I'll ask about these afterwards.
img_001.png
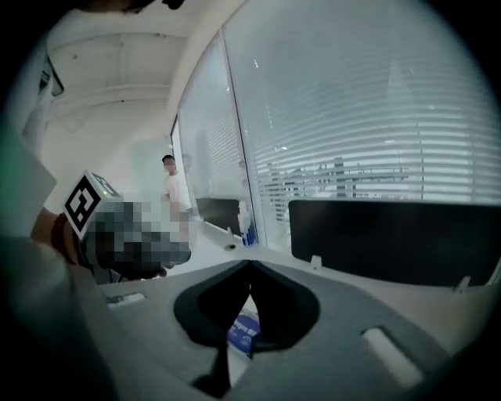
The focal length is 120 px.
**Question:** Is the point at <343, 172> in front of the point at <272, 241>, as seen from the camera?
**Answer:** yep

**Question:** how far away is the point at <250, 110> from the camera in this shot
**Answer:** 18.0 inches

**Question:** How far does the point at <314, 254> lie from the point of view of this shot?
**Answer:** 14.4 inches

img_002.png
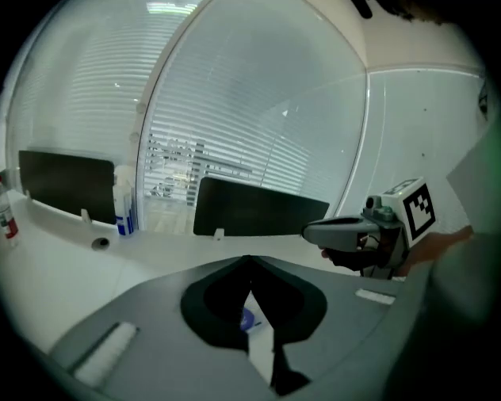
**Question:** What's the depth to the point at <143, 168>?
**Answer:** 12.1 inches

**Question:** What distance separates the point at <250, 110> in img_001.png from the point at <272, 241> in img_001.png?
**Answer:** 24.3 inches

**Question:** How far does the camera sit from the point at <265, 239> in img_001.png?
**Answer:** 22.6 inches

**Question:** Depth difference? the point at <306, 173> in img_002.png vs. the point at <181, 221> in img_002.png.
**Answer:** 6.2 inches

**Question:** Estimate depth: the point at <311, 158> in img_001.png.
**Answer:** 13.3 inches

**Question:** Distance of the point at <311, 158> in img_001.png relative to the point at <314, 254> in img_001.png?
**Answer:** 12.7 inches

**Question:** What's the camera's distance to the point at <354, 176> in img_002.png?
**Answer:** 28.9 inches

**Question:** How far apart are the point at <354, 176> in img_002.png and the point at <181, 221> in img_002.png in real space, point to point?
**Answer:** 44.3 inches

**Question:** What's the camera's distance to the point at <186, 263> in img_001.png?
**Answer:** 19.2 inches

